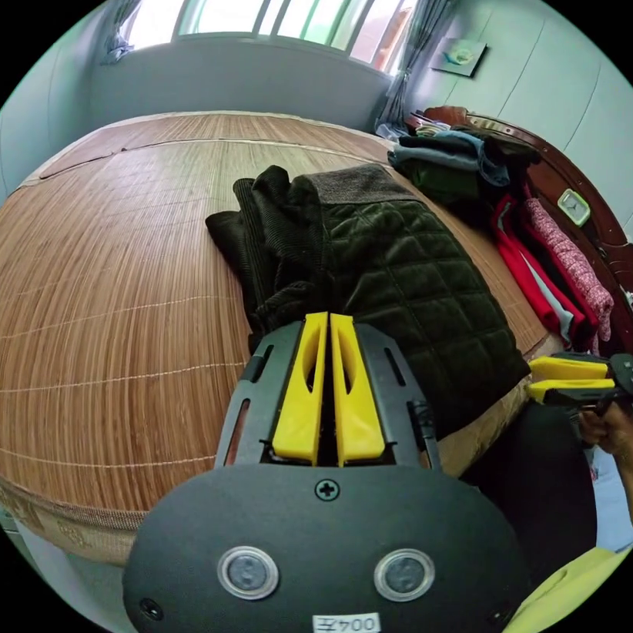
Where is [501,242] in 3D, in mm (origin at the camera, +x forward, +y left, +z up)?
(852, -968, 401)

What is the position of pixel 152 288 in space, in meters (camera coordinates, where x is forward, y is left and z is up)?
(0.261, 0.235, 0.041)

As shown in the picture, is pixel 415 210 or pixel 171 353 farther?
pixel 415 210

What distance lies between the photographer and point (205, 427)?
189 millimetres

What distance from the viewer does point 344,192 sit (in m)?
0.395

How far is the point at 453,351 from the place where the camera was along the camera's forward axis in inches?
9.72

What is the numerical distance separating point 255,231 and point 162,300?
0.533 feet

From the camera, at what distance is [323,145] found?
3.053 feet

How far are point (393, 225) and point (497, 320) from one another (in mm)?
235

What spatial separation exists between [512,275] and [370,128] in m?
2.864

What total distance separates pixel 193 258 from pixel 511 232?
1.402 m

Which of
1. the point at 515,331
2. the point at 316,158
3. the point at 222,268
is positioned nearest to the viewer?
the point at 222,268

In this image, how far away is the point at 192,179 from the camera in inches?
17.99

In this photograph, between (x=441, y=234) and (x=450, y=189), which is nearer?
(x=441, y=234)

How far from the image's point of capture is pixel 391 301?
278 millimetres

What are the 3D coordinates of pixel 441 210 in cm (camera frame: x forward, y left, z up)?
(83.1, -56.7, 49.0)

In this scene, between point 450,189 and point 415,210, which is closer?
point 415,210

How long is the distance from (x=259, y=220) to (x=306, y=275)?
0.122 meters

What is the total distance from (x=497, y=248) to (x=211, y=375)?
130.2cm

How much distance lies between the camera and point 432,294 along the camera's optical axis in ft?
0.937

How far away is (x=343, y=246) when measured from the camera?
1.026 ft

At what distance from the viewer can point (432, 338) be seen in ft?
0.835

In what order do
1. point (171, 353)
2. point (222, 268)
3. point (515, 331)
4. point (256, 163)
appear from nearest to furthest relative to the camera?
point (171, 353)
point (222, 268)
point (515, 331)
point (256, 163)
